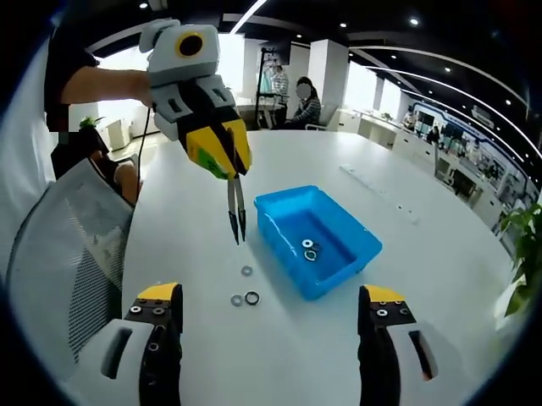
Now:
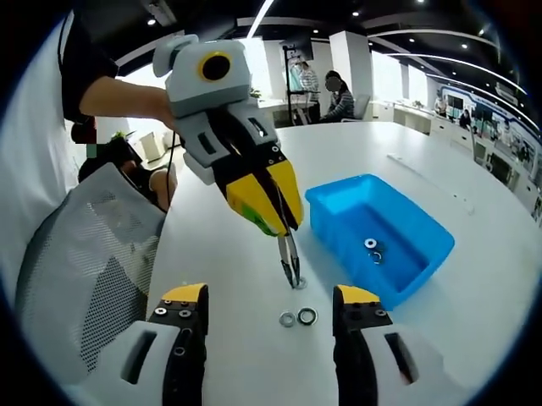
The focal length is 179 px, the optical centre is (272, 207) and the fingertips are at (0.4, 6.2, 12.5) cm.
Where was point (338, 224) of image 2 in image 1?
[280, 226]
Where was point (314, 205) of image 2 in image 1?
[261, 210]
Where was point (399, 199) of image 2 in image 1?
[335, 208]
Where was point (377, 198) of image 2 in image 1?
[318, 206]
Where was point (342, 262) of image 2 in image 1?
[280, 257]
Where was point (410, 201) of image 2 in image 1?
[344, 211]
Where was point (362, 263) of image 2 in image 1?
[297, 259]
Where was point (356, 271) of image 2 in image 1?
[292, 264]
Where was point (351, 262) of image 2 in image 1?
[287, 257]
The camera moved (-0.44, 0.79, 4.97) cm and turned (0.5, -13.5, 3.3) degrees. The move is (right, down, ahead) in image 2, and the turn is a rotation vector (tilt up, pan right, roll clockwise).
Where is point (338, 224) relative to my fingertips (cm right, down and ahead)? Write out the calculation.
In image 1: (280, 226)
Lens distortion: too large to triangulate
Depth ≈ 16.6 cm
Right of the camera ≈ 6.4 cm
Down from the camera ≈ 1.7 cm
Offset = (right, down, depth) - fingertips = (6.4, 1.7, 16.6) - (0.4, 6.2, 12.5) = (6.0, -4.5, 4.1) cm
Between the fingers? no
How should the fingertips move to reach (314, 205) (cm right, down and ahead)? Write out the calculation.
In image 1: (261, 210)
Lens distortion: too large to triangulate
Depth ≈ 20.3 cm
Right of the camera = (x - centre x) * depth / focal length = (314 - 272) * 20.3 / 179 = 4.8 cm
Down from the camera = (y - centre y) * depth / focal length = (205 - 207) * 20.3 / 179 = -0.2 cm
Offset = (right, down, depth) - fingertips = (4.8, -0.2, 20.3) - (0.4, 6.2, 12.5) = (4.4, -6.4, 7.8) cm
Between the fingers? no
